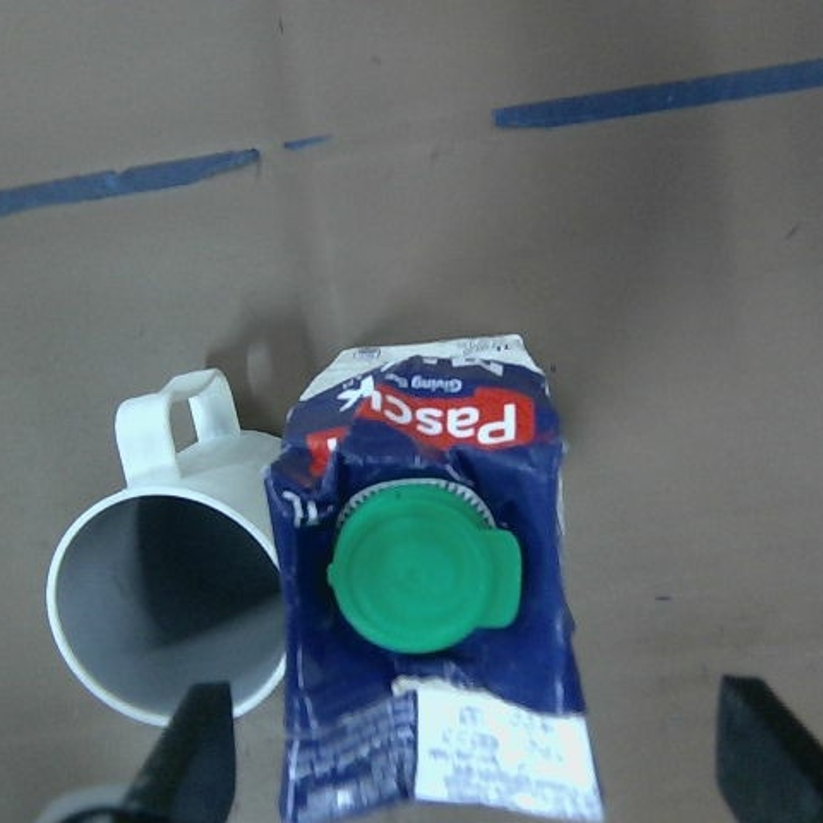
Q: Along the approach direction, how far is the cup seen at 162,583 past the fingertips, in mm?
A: 159
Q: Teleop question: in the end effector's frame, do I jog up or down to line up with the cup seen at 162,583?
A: down
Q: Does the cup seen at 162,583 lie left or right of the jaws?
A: left
